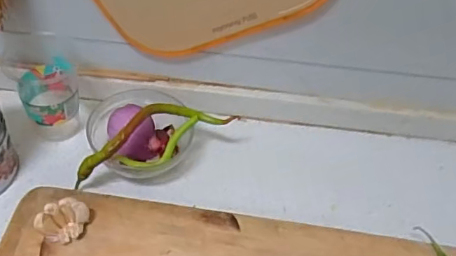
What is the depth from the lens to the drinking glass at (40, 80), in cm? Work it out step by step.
Edge pixels: (20, 33), (64, 140)
Physical span across the line of sight ~ 14.6 cm
Span in pixels = sqrt((64 - 20)**2 + (140 - 33)**2) = 116 px
Focal length ~ 490 px
Depth = focal length * physical span / span in pixels = 490 * 14.6 / 116 = 61.7 cm
